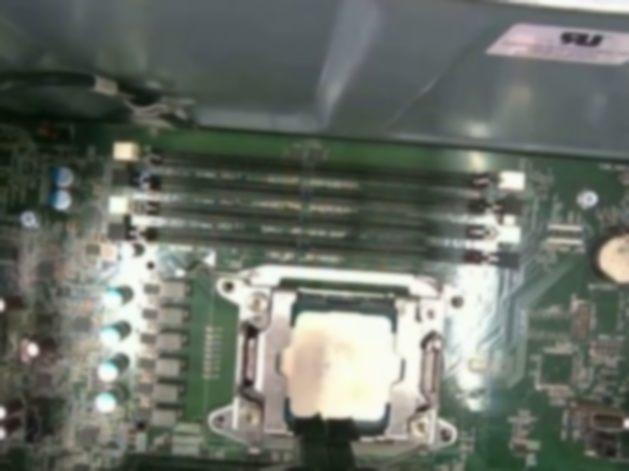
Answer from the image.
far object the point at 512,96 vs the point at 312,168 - the point at 312,168
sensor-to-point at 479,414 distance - 22.2 cm
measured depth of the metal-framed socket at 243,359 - 21.1 cm
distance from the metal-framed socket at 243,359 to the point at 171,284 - 4.2 cm
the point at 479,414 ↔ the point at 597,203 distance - 10.3 cm
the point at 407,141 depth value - 21.7 cm
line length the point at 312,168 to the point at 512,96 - 8.8 cm
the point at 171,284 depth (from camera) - 20.7 cm
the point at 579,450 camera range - 22.5 cm
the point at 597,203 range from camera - 22.5 cm
